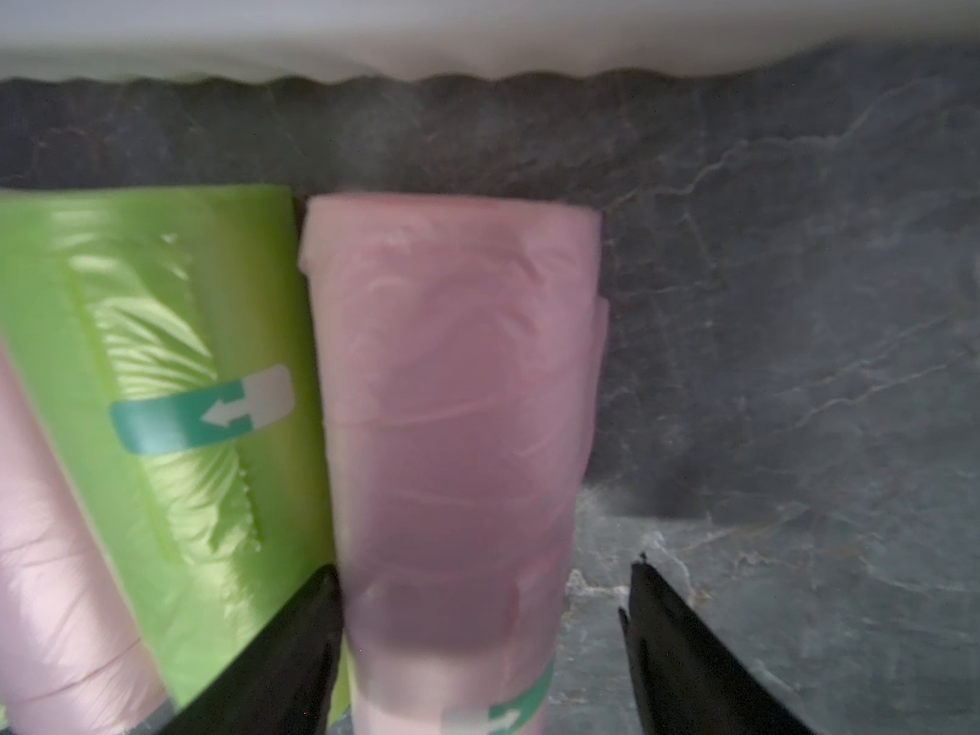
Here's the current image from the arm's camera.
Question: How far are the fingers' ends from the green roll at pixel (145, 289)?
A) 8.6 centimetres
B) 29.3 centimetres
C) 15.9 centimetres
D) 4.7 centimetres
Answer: A

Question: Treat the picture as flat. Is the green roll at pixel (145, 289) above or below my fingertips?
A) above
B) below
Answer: A

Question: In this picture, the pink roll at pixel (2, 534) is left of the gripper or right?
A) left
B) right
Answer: A

